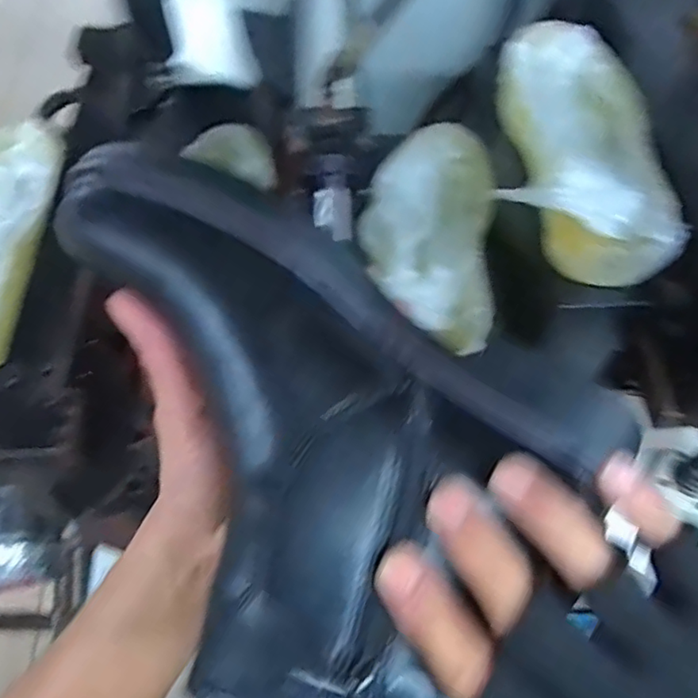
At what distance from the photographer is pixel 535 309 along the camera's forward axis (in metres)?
0.57

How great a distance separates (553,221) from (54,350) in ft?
1.35

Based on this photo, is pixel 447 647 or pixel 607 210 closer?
pixel 447 647

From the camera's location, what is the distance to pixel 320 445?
211mm

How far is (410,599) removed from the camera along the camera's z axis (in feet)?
0.64

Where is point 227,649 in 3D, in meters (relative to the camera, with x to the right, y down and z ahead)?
(-0.040, 0.099, 0.198)

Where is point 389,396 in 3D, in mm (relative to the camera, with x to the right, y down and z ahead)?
(15, 18, 216)

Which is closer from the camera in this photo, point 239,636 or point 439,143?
point 239,636

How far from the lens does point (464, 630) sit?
0.19 m

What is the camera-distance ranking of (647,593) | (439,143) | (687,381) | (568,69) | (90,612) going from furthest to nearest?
(439,143)
(568,69)
(687,381)
(90,612)
(647,593)

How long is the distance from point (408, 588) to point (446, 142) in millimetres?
580

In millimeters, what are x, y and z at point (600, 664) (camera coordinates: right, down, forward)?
(80, 100, 182)

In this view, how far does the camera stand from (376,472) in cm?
21.1

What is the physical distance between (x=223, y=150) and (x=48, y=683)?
0.58m

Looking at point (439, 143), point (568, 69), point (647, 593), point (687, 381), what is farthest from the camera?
point (439, 143)

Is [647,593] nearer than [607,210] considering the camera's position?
Yes

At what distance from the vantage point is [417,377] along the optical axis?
0.744ft

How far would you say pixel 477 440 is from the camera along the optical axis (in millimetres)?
208

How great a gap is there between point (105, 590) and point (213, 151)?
21.20 inches

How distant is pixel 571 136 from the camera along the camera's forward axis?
551 mm

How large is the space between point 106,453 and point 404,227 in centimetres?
35.0

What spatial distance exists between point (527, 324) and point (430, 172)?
202 mm

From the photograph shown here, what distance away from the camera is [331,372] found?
217 mm
